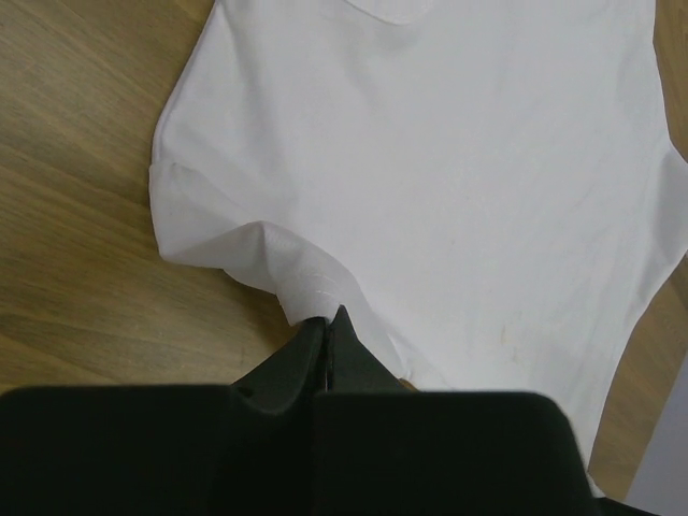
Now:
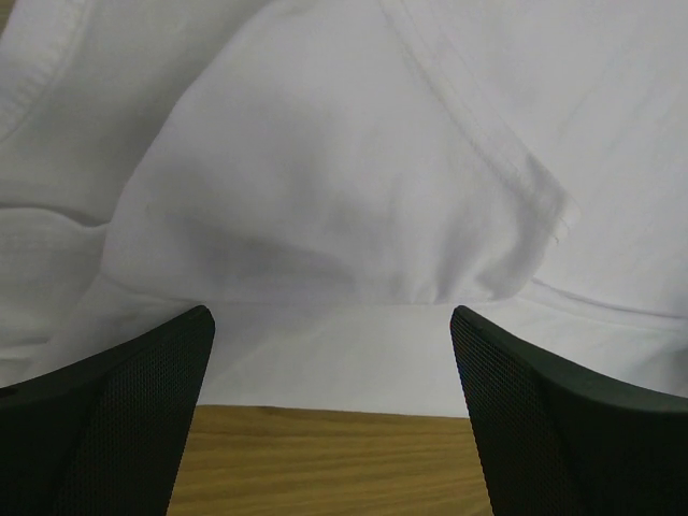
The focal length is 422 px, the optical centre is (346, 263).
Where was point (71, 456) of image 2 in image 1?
on the gripper
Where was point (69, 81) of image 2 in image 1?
[201, 127]
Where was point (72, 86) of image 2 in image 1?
[202, 130]
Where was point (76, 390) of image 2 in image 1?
on the gripper
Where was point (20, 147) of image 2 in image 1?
[159, 156]
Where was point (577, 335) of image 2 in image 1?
hidden
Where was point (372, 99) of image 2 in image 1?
[361, 186]
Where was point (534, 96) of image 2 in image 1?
[451, 211]
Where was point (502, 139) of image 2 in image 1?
[430, 232]
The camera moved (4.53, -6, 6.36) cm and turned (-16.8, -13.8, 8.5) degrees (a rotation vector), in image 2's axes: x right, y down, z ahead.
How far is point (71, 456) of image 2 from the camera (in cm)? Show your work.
Match in image 1: it moves with the camera, so can't triangulate
Depth by eye ≈ 7.4 cm
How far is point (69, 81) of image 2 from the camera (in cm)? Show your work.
Match in image 1: (201, 127)
Lens distortion: small
With the camera's turn undone = (201, 127) rotated by (16.8, 13.8, -8.5) degrees = (267, 4)
Disparity in x = 267 - 69 = 198 px
Pixels from centre = 267 - 346 = -79 px
Depth = (focal length · move right - pixels from centre · move ahead) / disparity = (422 · 4.53 - (-79) · 6.36) / 198 = (1911.66 - (-502.44)) / 198 = 2414.1 / 198 = 12.2 cm
